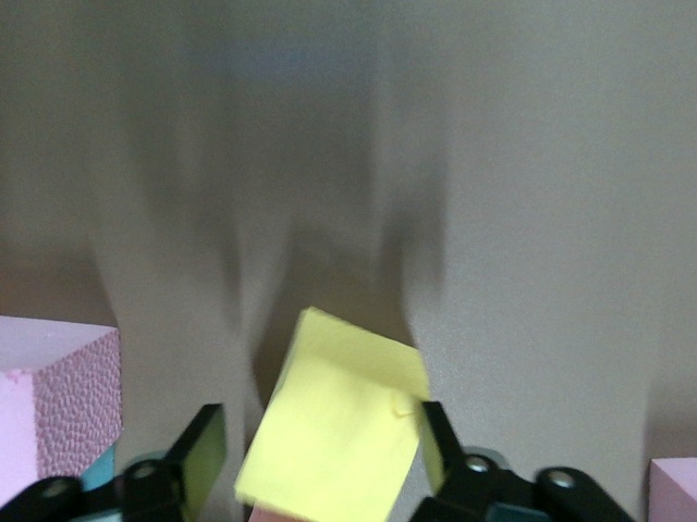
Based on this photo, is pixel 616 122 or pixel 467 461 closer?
pixel 467 461

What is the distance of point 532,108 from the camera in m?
0.20

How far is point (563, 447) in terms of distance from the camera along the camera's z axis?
220 mm

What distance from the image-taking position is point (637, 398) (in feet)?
0.70

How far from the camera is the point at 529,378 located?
0.21m

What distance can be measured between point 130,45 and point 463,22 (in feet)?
0.51

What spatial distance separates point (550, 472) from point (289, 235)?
147 millimetres

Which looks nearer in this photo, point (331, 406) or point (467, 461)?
point (467, 461)

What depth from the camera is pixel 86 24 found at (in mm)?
196

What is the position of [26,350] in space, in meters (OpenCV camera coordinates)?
(-0.140, 0.038, 0.180)

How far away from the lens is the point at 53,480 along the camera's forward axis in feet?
0.33

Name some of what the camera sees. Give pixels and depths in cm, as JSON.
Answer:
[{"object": "pink block", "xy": [61, 390], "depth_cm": 17.5}]

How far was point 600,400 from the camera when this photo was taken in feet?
0.71

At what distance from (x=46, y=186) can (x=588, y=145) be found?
26.5cm

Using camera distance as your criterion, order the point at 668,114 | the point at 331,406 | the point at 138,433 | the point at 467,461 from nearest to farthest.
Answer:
the point at 467,461 < the point at 331,406 < the point at 668,114 < the point at 138,433

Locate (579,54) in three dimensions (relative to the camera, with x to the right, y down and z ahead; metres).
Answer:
(0.105, -0.096, 0.192)

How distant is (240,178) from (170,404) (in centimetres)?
12.5

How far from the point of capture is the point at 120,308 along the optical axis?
0.708ft
